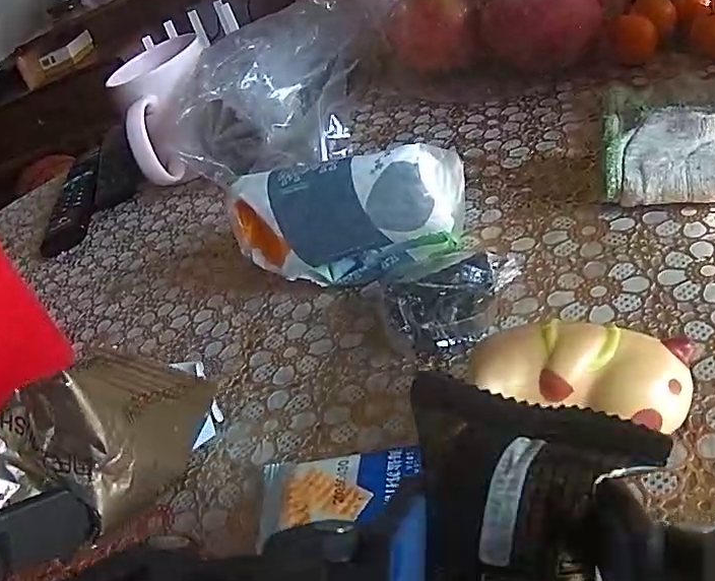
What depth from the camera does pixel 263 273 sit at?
429 mm

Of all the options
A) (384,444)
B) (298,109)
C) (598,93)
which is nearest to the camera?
(384,444)

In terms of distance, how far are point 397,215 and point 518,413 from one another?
0.206 meters

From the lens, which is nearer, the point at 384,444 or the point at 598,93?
the point at 384,444

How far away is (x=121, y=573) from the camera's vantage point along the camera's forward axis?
8.8cm

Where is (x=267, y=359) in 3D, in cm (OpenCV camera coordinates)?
(-4.4, 3.3, 36.5)

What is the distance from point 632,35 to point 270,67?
24.0 cm

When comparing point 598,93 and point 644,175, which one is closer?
point 644,175

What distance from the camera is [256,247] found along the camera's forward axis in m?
0.375

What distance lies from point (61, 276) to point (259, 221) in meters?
0.251

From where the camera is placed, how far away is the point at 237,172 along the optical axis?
51.8cm

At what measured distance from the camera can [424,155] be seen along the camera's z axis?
0.319 m

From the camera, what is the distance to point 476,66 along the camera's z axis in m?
0.529

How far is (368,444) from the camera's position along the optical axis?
0.975 feet

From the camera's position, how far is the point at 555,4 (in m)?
0.459

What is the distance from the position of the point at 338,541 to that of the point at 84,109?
80.89 inches

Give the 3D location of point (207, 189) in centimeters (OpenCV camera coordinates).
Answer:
(-11.2, -7.4, 55.2)
